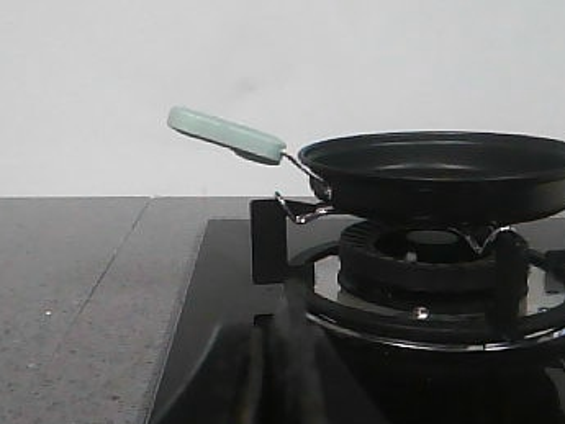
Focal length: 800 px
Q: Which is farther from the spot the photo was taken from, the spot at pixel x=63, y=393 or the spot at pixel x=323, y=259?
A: the spot at pixel x=323, y=259
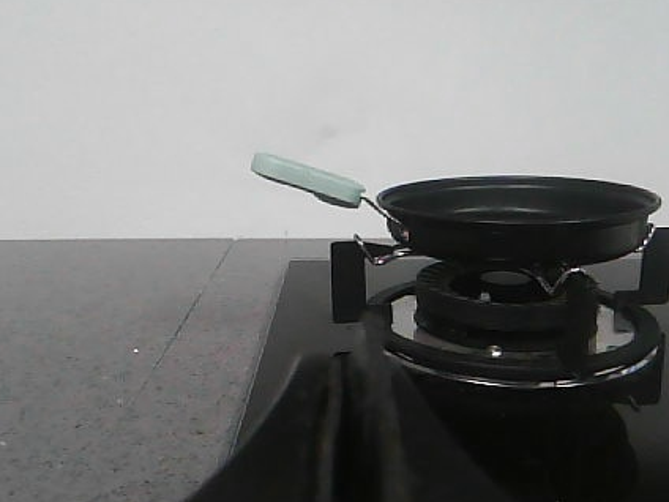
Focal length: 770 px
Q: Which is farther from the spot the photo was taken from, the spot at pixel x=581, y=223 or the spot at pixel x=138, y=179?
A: the spot at pixel x=138, y=179
